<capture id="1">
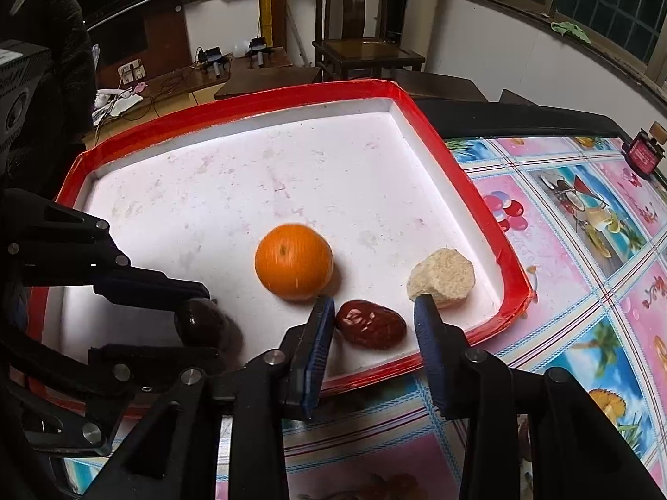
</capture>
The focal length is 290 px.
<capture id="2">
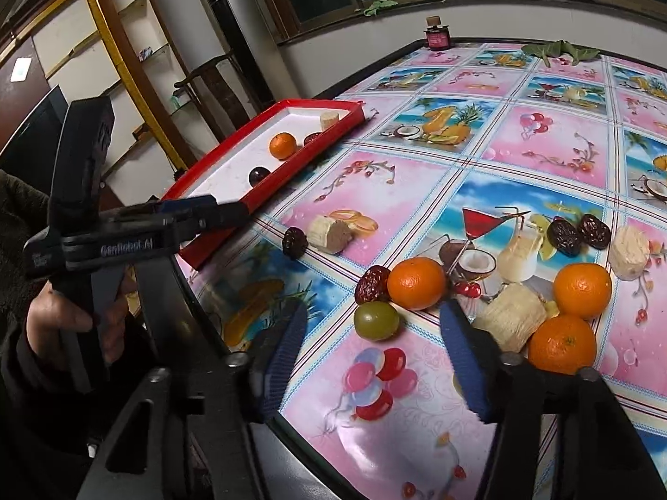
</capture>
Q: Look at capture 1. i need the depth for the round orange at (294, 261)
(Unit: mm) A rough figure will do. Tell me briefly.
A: Maybe 117 mm.
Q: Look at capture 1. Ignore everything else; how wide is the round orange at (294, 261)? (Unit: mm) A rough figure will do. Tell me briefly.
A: The round orange at (294, 261): about 37 mm.
